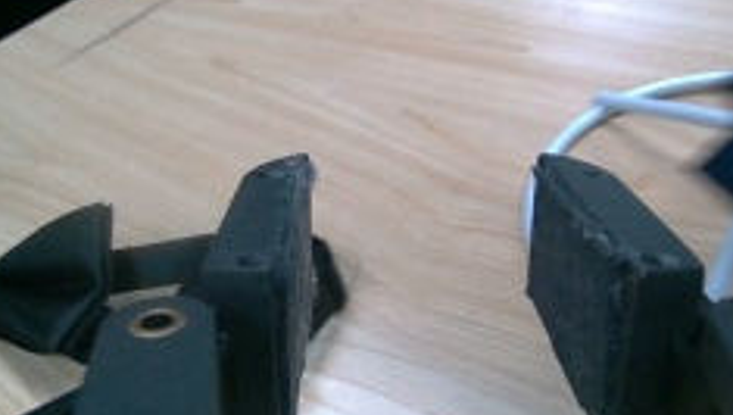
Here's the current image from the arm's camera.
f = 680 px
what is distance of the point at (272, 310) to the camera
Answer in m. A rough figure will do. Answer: I'd estimate 0.07 m.
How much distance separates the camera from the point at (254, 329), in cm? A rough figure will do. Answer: It's 7 cm away.
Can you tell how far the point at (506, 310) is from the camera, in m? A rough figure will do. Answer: That's 0.19 m.
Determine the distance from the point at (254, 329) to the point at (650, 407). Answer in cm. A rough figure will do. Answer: Around 5 cm.
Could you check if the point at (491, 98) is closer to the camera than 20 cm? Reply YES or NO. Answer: NO.
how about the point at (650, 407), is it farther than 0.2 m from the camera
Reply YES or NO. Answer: NO.
